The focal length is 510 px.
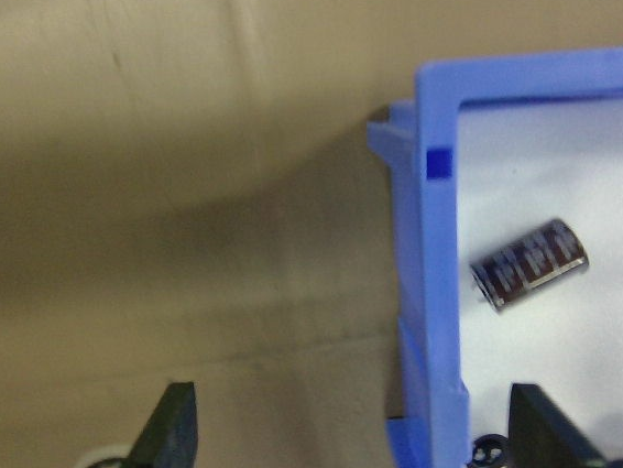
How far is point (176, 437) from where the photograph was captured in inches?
4.81

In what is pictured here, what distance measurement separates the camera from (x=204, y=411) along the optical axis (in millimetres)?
344

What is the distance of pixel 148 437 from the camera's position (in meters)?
0.114

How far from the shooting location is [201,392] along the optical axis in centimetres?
34.2

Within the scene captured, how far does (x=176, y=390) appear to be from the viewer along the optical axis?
5.29 inches

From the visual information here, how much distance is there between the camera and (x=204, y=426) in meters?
0.347

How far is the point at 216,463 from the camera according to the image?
354 mm

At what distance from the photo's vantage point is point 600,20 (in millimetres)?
283
